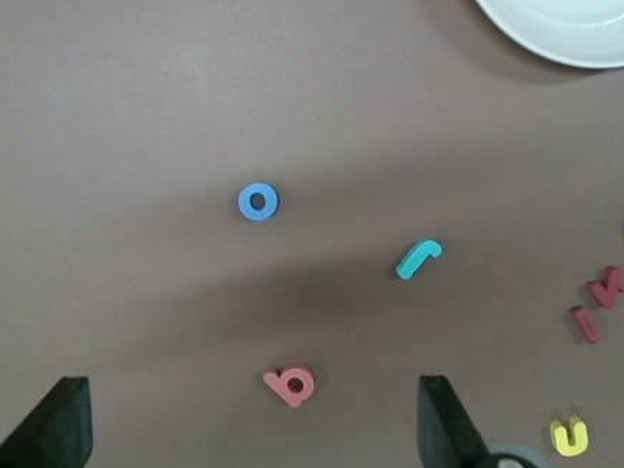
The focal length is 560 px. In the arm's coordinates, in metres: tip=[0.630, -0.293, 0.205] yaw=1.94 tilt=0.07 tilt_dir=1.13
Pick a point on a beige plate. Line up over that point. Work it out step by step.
Beige plate: pixel (502, 12)
Spot straight below the gripper: (261, 230)
Offset right in the picture ≈ 0.154 m
Offset up in the picture ≈ 0.137 m
Picture right, in the arm's axes = (cos(yaw), sin(yaw)) = (cos(1.94), sin(1.94)) = (-0.361, 0.933)
Picture up, in the arm's axes = (-sin(yaw), cos(yaw)) = (-0.933, -0.361)
Move = offset right × picture right + offset up × picture up = 0.154 × (-0.361, 0.933) + 0.137 × (-0.933, -0.361) = (-0.183, 0.094) m
New position = tip + move = (0.630, -0.293) + (-0.183, 0.094) = (0.447, -0.199) m
Distance to move = √((-0.183)² + 0.094²) = 0.206 m
Lined up before moving (within 0.02 m)? 0.206 ≥ 0.02, so no
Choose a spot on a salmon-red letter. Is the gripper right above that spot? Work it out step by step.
Salmon-red letter: pixel (292, 385)
Spot straight below the gripper: (261, 230)
Offset right in the picture ≈ 0.019 m
Offset up in the picture ≈ -0.108 m
Picture right, in the arm's axes = (cos(yaw), sin(yaw)) = (cos(1.94), sin(1.94)) = (-0.361, 0.933)
Picture up, in the arm's axes = (-sin(yaw), cos(yaw)) = (-0.933, -0.361)
Move = offset right × picture right + offset up × picture up = 0.019 × (-0.361, 0.933) + (-0.108) × (-0.933, -0.361) = (0.094, 0.057) m
New position = tip + move = (0.630, -0.293) + (0.094, 0.057) = (0.724, -0.236) m
Distance to move = √(0.094² + 0.057²) = 0.110 m
Lined up (within 0.02 m)? 0.110 ≥ 0.02, so no
